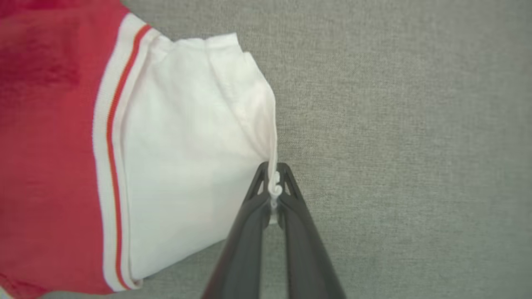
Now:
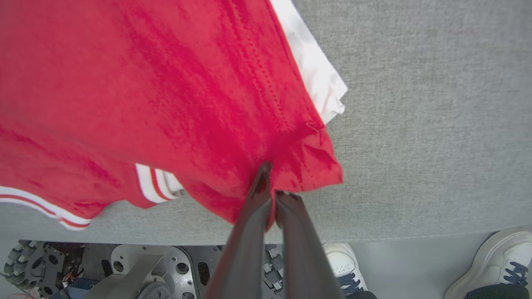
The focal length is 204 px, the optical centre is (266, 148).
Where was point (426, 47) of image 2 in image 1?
[381, 185]
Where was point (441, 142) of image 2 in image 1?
[398, 265]
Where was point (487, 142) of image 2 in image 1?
[437, 266]
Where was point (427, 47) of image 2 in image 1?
[382, 186]
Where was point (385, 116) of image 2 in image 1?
[349, 240]
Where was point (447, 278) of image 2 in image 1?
out of view
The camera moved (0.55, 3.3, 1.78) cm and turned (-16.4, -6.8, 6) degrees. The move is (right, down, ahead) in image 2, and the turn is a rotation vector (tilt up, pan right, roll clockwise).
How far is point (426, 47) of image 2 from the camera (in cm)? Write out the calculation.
In image 1: (381, 185)
Lens distortion: too large to triangulate
Estimated depth: about 10.7 cm
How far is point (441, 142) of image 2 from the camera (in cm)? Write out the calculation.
In image 1: (398, 265)
Lens distortion: small
With the camera's turn undone = (398, 265) rotated by (16.4, 6.8, -6) degrees = (427, 189)
Disparity in y = 189 - 142 = 47 px
Pixels from centre = 189 - 148 = 41 px
Depth = (focal length * move down - pixels from centre * move ahead) / disparity = (204 * 3.3 - 41 * 1.78) / 47 = (673.2 - 72.98) / 47 = 600.22 / 47 = 12.8 cm
